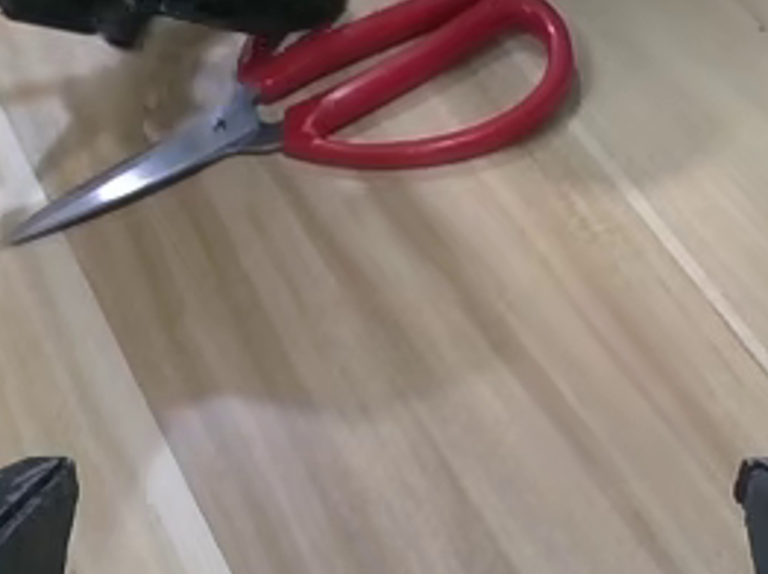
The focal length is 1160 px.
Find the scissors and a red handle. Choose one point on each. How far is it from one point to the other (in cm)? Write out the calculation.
Scissors: pixel (452, 21), depth ~ 33.8 cm
Red handle: pixel (511, 10), depth ~ 33.7 cm
Offset in the image plane ~ 1.7 cm
Depth offset = 33.8 - 33.7 = 0.1 cm
Total distance = sqrt(offset in the image plane**2 + depth offset**2) = sqrt(1.7**2 + 0.1**2) = 1.7 cm
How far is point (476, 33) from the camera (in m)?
0.34
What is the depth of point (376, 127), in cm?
33.0
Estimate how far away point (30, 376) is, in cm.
29.6
